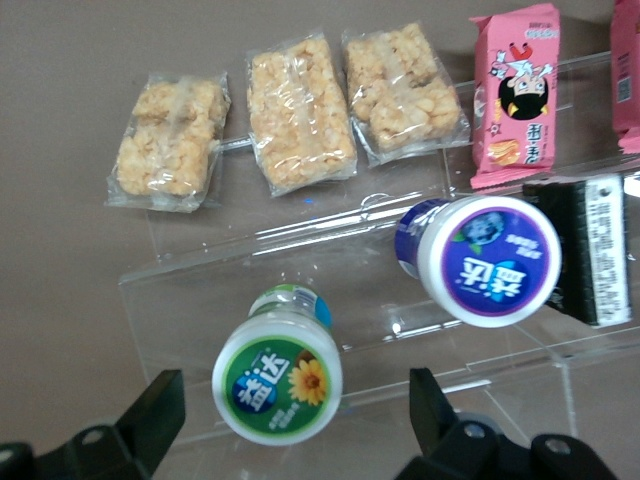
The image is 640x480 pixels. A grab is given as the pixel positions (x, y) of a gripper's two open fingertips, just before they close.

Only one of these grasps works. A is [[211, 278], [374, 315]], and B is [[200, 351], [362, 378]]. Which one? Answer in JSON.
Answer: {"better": "B", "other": "slips"}

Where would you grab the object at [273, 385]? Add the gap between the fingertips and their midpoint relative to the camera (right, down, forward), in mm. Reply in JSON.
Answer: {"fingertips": [[206, 339], [358, 375]], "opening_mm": 76, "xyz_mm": [-20, 57, 188]}

